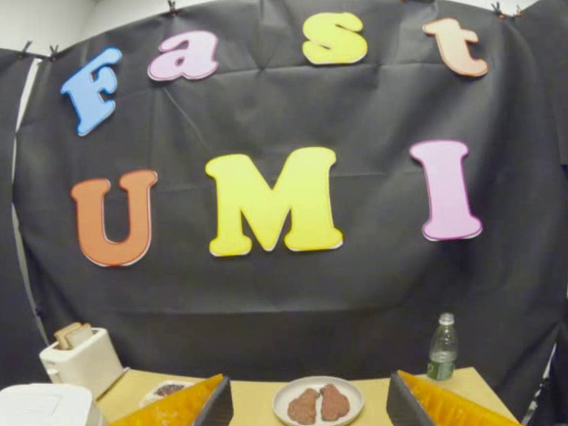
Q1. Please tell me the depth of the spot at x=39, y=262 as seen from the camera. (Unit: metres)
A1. 0.817

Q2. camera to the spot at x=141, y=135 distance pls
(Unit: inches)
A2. 34.1

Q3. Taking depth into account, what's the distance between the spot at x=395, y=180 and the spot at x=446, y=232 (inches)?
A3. 8.3

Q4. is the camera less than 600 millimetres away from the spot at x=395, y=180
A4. Nope.

